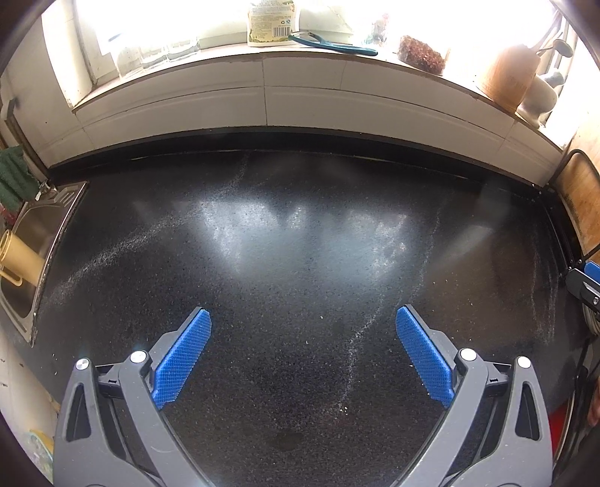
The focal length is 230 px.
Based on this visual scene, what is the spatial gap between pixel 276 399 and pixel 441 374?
0.186 metres

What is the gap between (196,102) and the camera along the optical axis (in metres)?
0.296

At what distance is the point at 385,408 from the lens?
0.186 meters

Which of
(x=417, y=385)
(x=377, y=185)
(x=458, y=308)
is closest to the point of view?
(x=417, y=385)

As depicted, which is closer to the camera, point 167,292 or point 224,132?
point 167,292

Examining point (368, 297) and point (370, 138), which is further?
point (370, 138)

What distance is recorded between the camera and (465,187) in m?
0.347

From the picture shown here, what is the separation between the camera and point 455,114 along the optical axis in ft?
0.880

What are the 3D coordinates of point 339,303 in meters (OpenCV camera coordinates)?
(0.043, 0.066, 0.245)

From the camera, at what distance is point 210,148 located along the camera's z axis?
1.197ft

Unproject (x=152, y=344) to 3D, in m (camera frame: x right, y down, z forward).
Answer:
(-0.173, 0.118, 0.210)

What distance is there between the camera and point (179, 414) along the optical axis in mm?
173

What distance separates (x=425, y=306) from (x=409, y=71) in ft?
1.047

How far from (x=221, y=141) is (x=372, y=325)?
362 millimetres

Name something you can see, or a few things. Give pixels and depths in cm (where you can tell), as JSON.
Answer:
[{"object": "yellowish cup", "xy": [21, 259]}, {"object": "steel sink", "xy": [34, 240]}, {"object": "black speckled counter", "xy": [300, 244], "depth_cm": 28.1}]

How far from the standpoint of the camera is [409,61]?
0.225m

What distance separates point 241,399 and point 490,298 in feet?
1.146

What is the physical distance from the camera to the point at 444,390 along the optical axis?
5.7 cm
